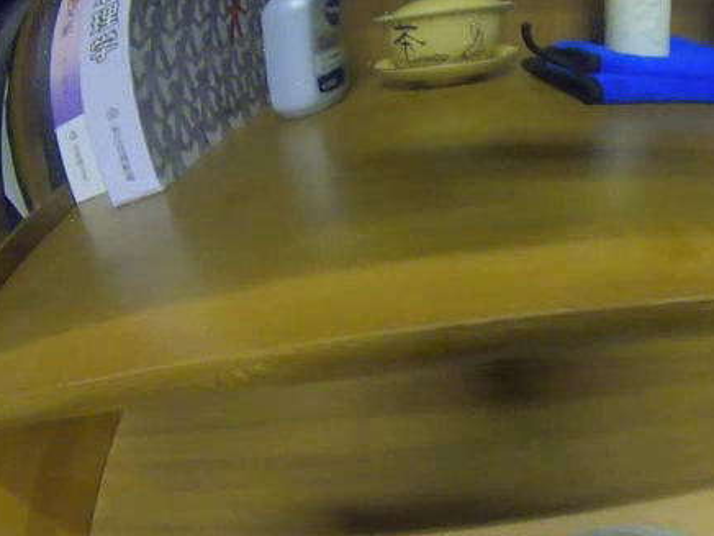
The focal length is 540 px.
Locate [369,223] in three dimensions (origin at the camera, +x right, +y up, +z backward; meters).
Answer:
(0.003, 0.016, -0.173)

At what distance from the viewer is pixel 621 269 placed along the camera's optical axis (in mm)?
122

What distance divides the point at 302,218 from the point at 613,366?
16.9 centimetres

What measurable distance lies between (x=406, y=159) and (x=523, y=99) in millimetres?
95

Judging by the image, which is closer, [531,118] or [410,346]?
[410,346]

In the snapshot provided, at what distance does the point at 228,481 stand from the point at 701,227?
243 mm

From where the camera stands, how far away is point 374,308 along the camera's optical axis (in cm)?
13.4

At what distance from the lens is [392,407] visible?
0.839 ft

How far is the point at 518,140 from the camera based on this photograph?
21.2 cm

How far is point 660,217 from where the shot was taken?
0.462 ft

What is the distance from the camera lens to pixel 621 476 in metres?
0.182

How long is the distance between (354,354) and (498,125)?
0.155m

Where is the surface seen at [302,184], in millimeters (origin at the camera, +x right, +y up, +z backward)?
(-25, 39, -218)

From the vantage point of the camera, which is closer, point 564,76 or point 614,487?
point 614,487

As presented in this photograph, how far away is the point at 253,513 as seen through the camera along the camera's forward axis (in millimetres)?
227

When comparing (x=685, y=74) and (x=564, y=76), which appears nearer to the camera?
(x=685, y=74)

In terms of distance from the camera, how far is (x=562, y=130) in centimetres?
21.5

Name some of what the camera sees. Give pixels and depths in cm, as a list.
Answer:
- folded blue cloth (668,72): 23.1 cm
- yellow lidded teacup (444,31): 28.2 cm
- wooden countertop (488,231): 15.2 cm
